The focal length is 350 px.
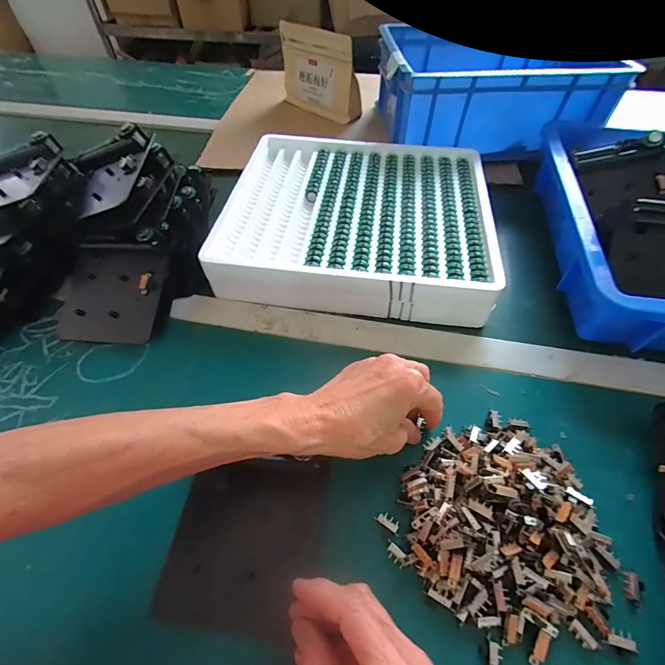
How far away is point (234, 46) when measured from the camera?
5.669 ft

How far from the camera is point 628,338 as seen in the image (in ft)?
1.165

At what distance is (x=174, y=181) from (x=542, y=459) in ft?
1.639

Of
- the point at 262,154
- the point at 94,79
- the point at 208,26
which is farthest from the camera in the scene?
the point at 208,26

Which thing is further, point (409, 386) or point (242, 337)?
point (242, 337)

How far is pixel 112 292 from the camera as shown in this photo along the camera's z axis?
0.387 m

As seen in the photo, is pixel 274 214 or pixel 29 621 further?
pixel 274 214

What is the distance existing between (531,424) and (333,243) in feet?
0.889

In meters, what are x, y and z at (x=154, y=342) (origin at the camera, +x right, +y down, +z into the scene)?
(-0.188, 0.010, 0.371)

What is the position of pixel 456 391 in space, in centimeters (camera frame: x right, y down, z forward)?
(12.2, 5.8, 34.5)

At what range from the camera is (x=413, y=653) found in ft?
0.635

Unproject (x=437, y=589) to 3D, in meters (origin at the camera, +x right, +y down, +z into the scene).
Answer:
(0.072, 0.177, 0.242)

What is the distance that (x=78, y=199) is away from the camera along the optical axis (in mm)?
419

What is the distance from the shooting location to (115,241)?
15.41 inches

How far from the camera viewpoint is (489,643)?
0.742 feet

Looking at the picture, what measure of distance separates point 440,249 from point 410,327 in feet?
0.310

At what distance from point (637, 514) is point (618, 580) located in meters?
0.054

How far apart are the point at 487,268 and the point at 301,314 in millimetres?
207

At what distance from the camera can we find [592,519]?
0.261m

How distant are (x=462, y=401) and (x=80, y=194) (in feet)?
1.613

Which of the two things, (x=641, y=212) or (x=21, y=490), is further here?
(x=641, y=212)

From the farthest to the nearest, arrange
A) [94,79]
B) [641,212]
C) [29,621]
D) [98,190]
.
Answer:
[94,79], [98,190], [641,212], [29,621]

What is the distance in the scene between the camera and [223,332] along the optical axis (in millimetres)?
384
